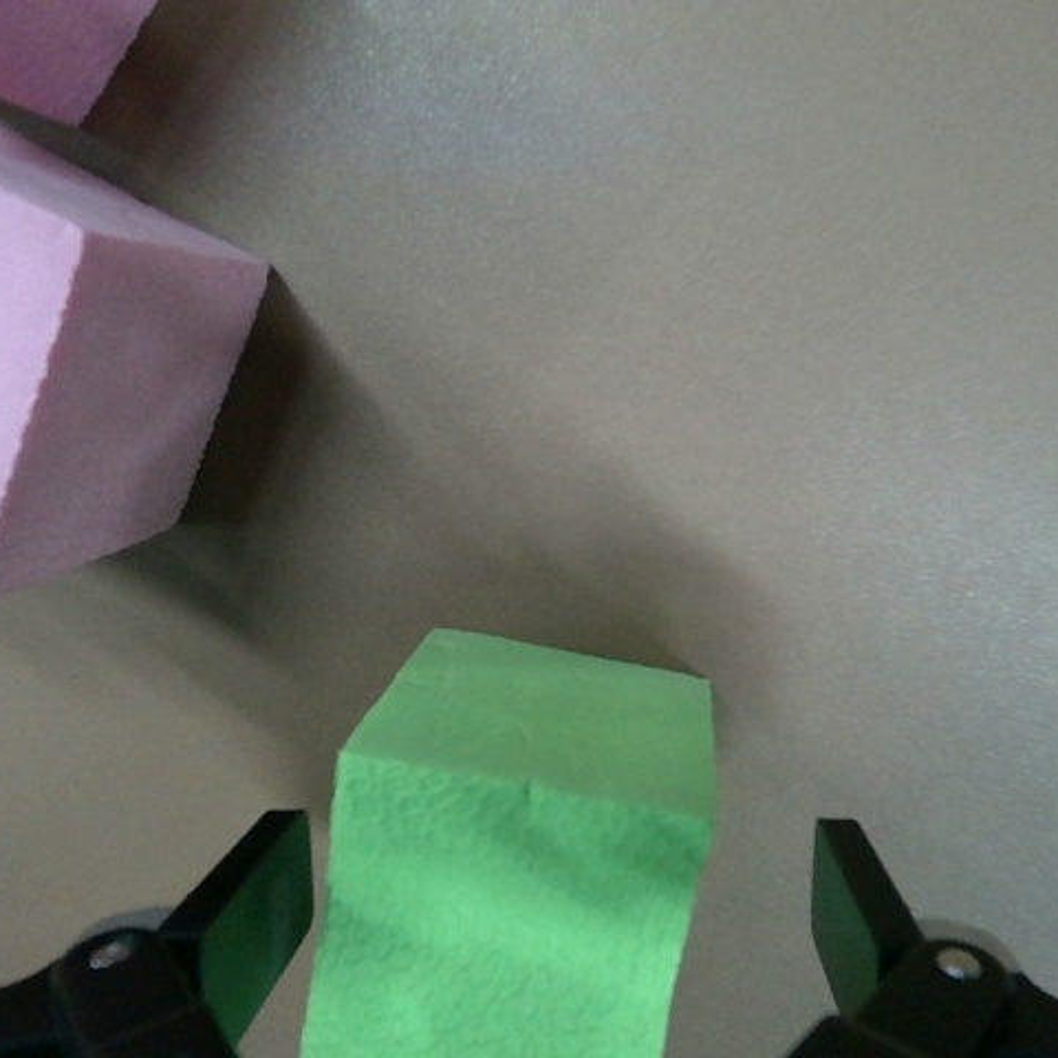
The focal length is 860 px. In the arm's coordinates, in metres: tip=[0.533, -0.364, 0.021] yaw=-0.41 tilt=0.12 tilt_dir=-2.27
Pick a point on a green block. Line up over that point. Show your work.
Green block: pixel (516, 865)
Where the gripper would land: (563, 861)
Gap right in the image ≈ -0.003 m
Gap up in the image ≈ 0.020 m
Image right, in the arm's axes = (cos(yaw), sin(yaw)) = (cos(-0.41), sin(-0.41)) = (0.917, -0.399)
Image up, in the arm's axes = (-sin(yaw), cos(yaw)) = (0.399, 0.917)
Move = gap right × image right + gap up × image up = -0.003 × (0.917, -0.399) + 0.020 × (0.399, 0.917) = (0.005, 0.020) m
Target = tip + move = (0.533, -0.364) + (0.005, 0.020) = (0.538, -0.344) m
Distance to move = √(0.005² + 0.020²) = 0.021 m
Lined up before the move (within 0.02 m)? 0.021 ≥ 0.02, so no
